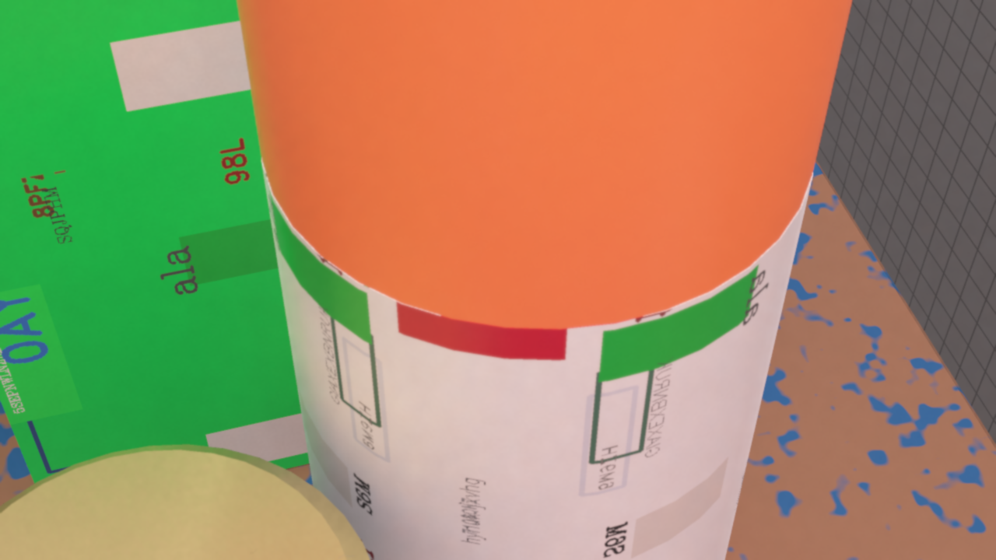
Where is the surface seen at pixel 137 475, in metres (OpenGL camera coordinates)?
(-0.060, -0.032, -0.237)

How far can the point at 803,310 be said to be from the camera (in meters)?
0.41

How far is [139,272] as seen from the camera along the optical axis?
1.001 feet

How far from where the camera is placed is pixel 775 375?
392mm

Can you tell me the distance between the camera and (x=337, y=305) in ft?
0.70

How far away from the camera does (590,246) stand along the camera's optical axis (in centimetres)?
18.8

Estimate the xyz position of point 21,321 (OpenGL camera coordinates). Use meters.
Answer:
(-0.102, -0.009, -0.306)

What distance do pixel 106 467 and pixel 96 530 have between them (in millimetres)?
12

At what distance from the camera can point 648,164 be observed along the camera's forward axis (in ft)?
0.59

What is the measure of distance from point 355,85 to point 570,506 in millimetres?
88

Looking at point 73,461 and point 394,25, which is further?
point 73,461

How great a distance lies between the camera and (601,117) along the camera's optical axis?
0.17 m

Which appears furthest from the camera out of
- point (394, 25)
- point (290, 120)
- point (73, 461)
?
point (73, 461)

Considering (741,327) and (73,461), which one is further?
(73,461)

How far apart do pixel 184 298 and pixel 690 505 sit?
126 millimetres

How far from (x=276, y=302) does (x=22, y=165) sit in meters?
0.07

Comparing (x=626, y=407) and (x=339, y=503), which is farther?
(x=339, y=503)

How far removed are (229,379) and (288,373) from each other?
0.01 m

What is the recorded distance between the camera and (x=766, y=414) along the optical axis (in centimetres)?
38.3

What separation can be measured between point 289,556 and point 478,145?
0.277 ft

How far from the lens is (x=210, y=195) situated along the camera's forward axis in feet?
0.97

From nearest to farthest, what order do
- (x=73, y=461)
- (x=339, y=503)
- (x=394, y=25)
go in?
(x=394, y=25), (x=339, y=503), (x=73, y=461)

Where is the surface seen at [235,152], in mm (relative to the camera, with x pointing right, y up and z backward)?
(-53, 26, -289)
